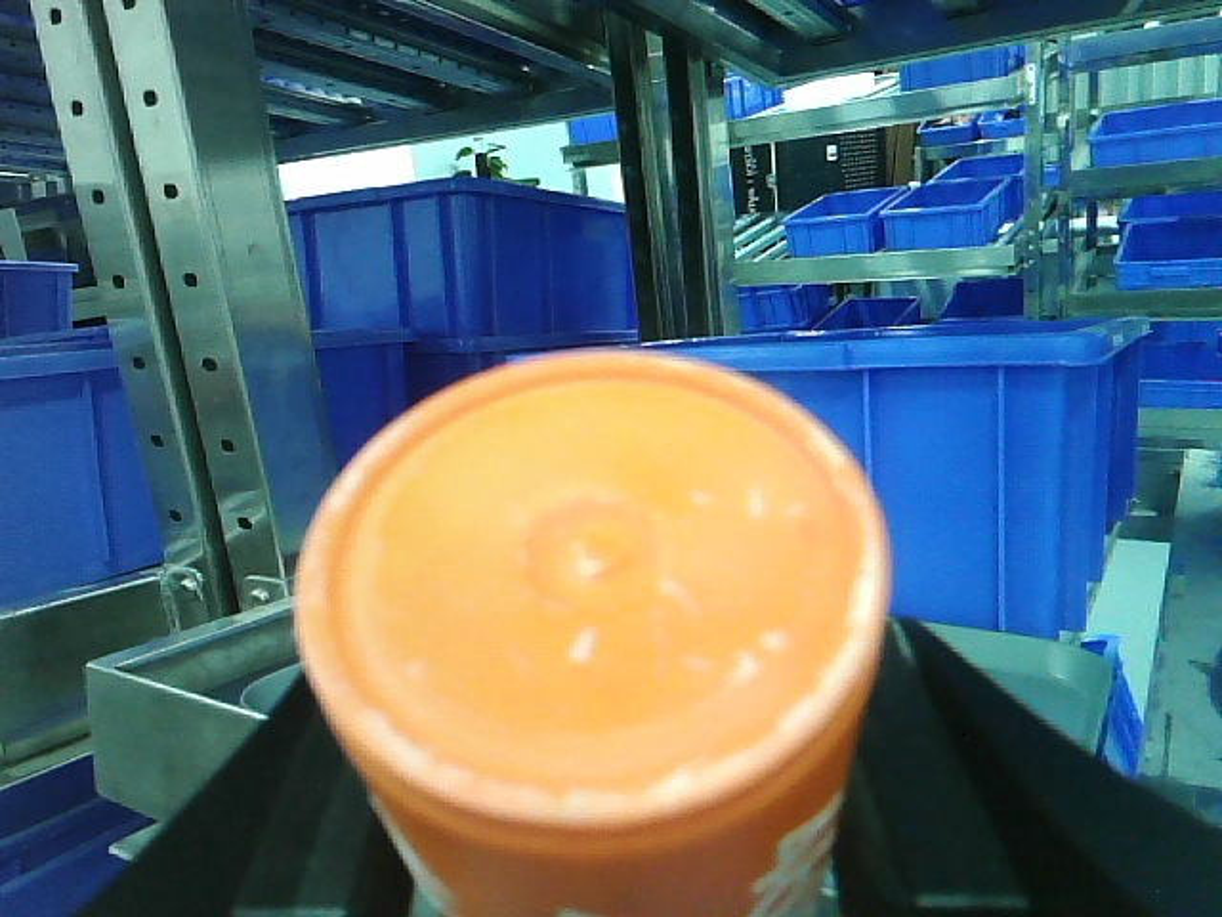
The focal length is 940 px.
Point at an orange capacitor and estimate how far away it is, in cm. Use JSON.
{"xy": [592, 574], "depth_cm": 8.1}
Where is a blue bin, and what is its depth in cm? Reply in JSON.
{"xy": [953, 461], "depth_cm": 49.3}
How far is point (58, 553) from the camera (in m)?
0.64
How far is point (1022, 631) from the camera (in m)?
0.49
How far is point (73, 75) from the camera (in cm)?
54.6
